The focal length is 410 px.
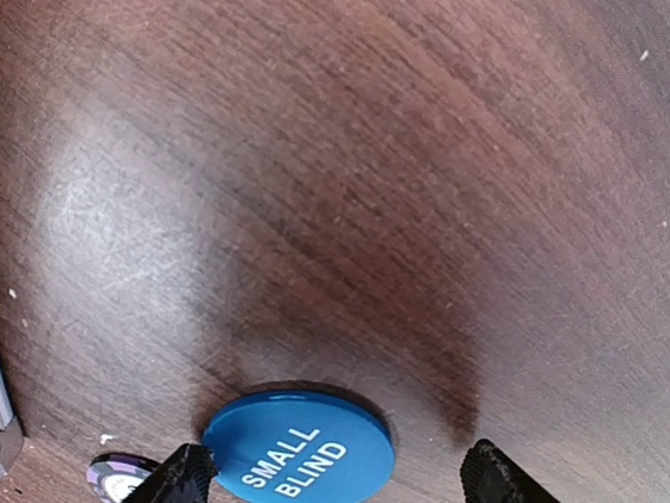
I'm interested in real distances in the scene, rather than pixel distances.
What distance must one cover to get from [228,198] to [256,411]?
0.156 ft

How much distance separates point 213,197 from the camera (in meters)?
0.068

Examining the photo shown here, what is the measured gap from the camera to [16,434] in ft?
0.298

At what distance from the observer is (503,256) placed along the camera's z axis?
7.4 centimetres

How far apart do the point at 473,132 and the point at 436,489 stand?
99 mm

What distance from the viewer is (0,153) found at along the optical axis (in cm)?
6.3

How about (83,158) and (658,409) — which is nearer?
(83,158)

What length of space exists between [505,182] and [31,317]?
10.9 cm

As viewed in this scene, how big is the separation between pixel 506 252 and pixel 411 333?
0.025 meters

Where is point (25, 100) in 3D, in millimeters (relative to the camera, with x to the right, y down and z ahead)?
(-60, -29, 59)

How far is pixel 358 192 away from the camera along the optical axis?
0.225ft

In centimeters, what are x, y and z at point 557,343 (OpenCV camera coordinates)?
(5.1, 2.1, 8.3)

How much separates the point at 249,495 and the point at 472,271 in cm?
8.4

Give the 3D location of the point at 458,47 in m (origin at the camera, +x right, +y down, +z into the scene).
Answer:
(0.020, -0.033, 0.059)

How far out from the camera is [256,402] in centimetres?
8.4

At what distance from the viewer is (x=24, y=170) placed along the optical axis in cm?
6.5

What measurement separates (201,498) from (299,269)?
0.214ft

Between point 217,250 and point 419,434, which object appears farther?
point 419,434

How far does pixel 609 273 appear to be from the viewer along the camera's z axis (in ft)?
0.248

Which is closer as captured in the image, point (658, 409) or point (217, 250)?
point (217, 250)

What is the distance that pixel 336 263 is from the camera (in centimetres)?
7.4
